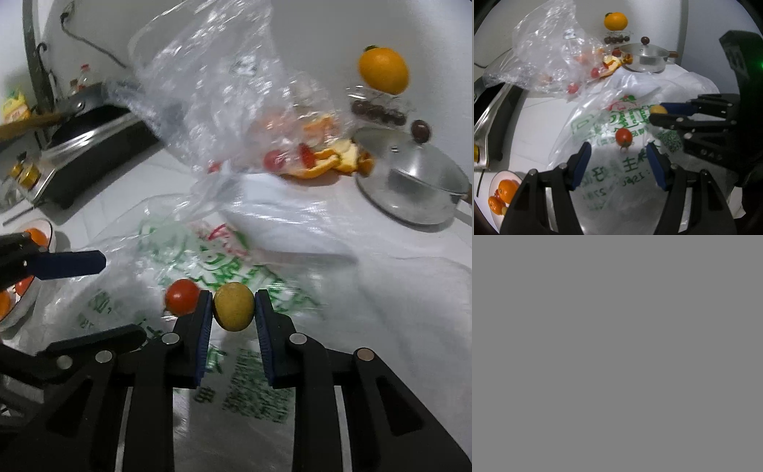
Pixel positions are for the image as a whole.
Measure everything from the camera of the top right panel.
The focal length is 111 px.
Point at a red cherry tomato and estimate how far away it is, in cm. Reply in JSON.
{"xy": [623, 136], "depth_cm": 15.6}
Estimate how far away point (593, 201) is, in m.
0.11
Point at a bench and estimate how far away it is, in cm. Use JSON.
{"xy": [534, 115], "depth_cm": 22.1}
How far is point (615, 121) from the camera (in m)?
0.20
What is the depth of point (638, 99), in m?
0.18
